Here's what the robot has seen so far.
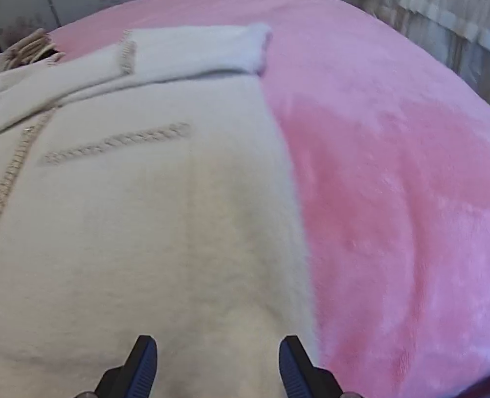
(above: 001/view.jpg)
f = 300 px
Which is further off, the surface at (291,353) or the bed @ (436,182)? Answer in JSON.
{"estimate": "bed @ (436,182)"}
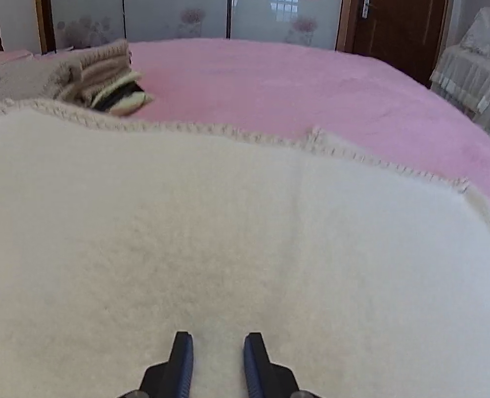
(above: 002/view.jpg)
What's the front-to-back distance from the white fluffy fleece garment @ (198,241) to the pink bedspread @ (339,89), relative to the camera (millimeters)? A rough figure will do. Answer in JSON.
{"estimate_mm": 423}
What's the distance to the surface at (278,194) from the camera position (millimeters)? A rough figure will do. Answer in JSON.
{"estimate_mm": 186}
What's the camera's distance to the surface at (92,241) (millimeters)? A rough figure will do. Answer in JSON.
{"estimate_mm": 142}
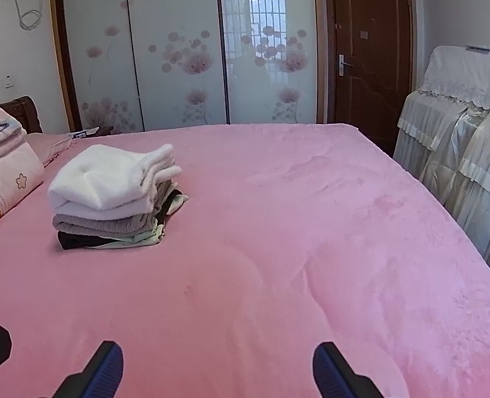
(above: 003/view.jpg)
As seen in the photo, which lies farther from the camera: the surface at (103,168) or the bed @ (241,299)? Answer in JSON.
{"estimate": "surface at (103,168)"}
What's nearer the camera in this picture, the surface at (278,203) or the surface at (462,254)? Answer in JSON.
{"estimate": "surface at (462,254)"}
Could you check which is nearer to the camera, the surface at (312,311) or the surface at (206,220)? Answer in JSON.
{"estimate": "surface at (312,311)"}
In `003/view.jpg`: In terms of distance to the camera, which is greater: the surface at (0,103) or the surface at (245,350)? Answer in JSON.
{"estimate": "surface at (0,103)"}
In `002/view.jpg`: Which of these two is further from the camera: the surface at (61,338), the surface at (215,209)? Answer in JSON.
{"estimate": "surface at (215,209)"}
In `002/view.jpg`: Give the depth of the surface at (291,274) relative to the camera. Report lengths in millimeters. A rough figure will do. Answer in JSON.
{"estimate_mm": 140}
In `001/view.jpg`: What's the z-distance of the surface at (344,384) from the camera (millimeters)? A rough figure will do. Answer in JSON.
{"estimate_mm": 122}
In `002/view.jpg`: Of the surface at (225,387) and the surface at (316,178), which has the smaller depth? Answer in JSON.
{"estimate": "surface at (225,387)"}
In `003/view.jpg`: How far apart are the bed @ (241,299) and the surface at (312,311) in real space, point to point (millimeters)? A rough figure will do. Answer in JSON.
{"estimate_mm": 116}
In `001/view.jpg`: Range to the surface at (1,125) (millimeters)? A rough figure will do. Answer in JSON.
{"estimate_mm": 326}
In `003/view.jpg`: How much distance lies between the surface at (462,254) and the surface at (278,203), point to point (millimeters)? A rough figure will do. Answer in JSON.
{"estimate_mm": 486}
